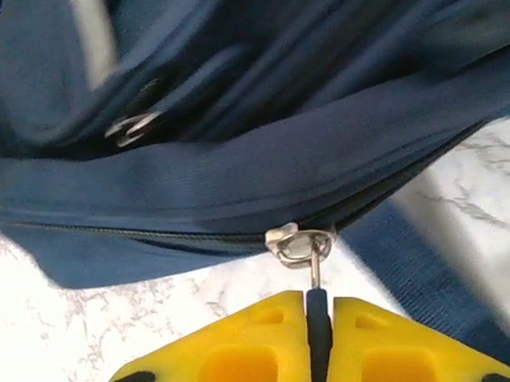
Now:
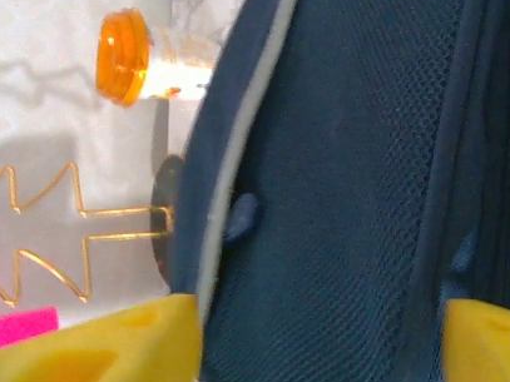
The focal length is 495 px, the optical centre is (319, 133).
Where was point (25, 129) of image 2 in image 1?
out of view
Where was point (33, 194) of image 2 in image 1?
out of view
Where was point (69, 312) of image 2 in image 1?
out of view
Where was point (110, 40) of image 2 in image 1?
out of view
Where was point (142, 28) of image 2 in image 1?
out of view
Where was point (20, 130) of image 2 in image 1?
out of view
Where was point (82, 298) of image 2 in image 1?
out of view
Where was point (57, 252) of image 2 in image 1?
out of view
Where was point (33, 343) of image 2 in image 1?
on the gripper
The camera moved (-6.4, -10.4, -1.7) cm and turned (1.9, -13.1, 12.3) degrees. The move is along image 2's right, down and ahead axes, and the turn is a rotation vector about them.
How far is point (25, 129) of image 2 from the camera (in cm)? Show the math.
Match in image 1: out of view, so can't triangulate
Depth ≈ 61.6 cm
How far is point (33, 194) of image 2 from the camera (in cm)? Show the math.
Match in image 1: out of view, so can't triangulate
Depth ≈ 61.7 cm
